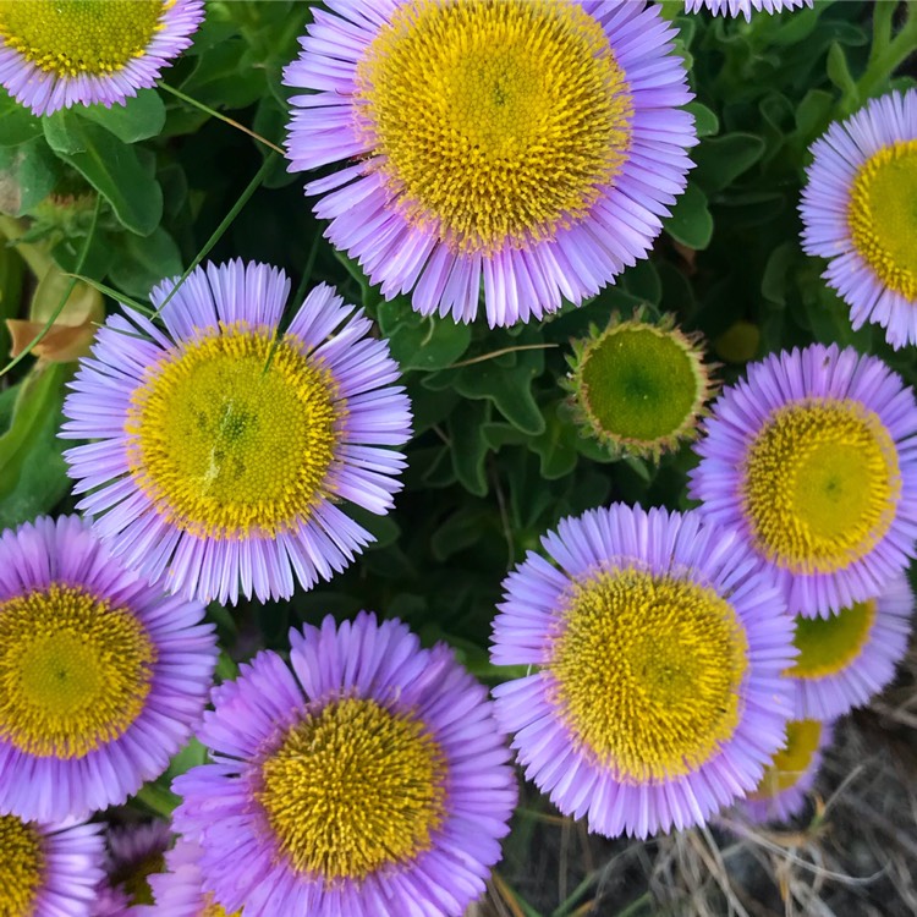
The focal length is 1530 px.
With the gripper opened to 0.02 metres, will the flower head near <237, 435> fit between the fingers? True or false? false
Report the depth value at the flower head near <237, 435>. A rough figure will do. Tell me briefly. Looks like 0.16 metres.
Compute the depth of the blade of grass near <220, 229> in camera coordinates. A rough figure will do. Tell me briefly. Estimated at 0.16 metres.
